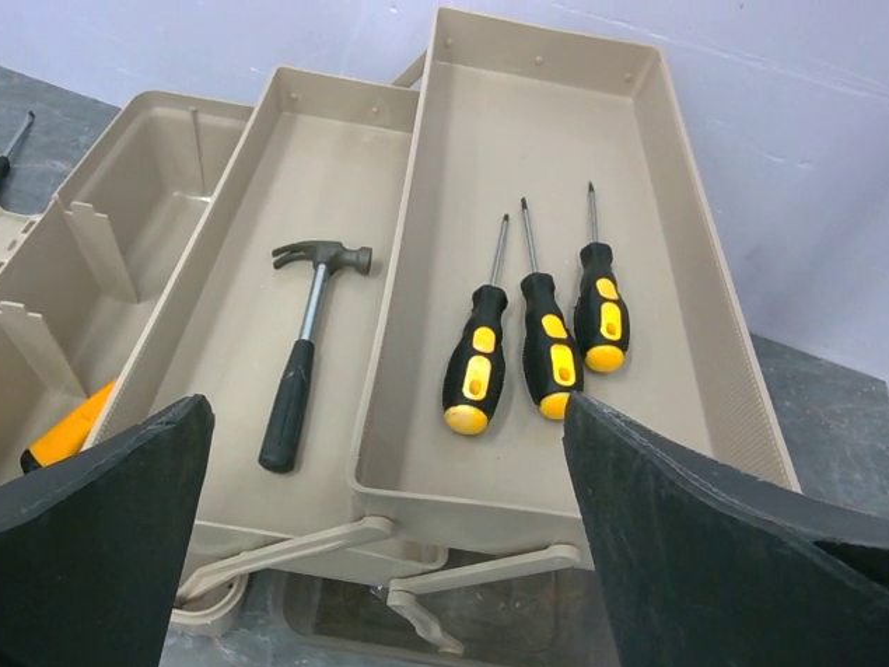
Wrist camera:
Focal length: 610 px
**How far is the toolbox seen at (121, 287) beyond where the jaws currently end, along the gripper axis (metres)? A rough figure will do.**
0.28

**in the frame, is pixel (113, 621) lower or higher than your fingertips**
lower

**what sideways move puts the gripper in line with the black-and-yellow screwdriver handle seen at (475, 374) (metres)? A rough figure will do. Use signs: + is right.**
+0.04

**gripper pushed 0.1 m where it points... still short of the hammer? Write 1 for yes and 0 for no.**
1

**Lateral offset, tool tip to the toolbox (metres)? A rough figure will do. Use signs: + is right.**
-0.23

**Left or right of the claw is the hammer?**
left

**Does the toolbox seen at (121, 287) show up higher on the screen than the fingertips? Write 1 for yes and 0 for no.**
1

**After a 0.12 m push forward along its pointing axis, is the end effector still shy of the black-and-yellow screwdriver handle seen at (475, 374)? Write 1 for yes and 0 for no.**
0

